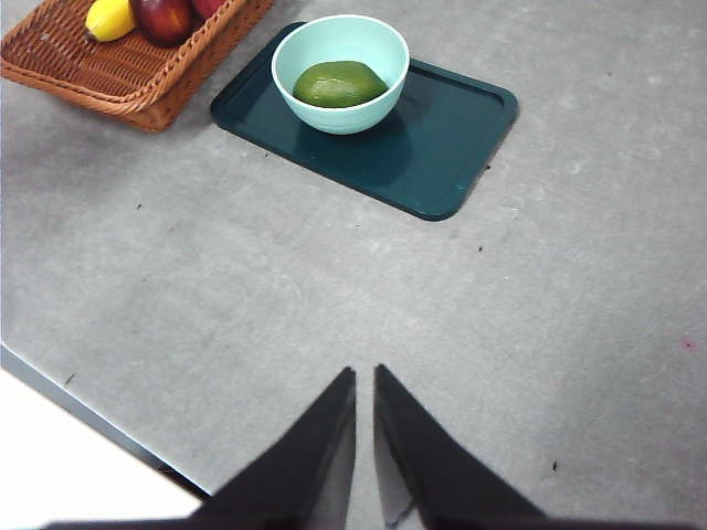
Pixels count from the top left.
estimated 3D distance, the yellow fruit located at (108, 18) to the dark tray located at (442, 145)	0.371 m.
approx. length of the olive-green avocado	0.080 m.
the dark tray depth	0.460 m.
